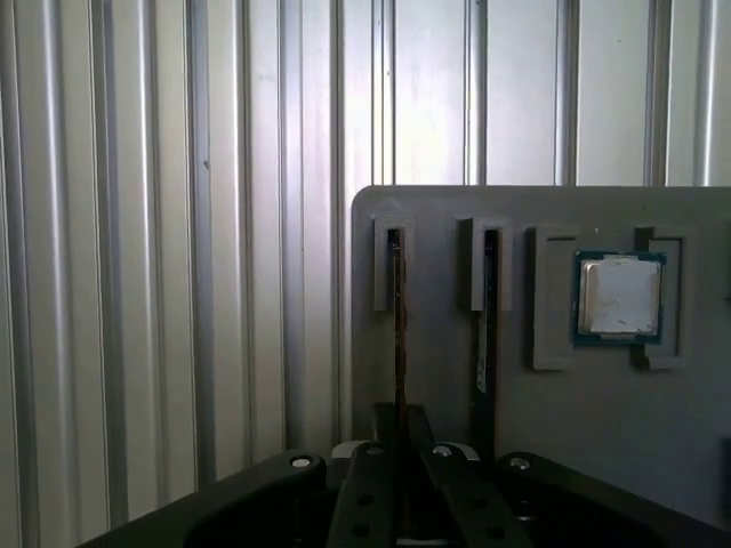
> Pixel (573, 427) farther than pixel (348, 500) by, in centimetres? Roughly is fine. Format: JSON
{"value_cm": 10}
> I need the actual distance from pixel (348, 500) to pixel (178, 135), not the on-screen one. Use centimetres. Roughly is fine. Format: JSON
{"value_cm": 17}
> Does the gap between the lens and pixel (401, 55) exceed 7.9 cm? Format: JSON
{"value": true}
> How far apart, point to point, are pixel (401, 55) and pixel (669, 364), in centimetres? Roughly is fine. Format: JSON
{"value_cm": 17}
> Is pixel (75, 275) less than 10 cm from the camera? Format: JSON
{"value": false}
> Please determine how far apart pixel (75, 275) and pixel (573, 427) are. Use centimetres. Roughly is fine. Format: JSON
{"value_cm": 23}
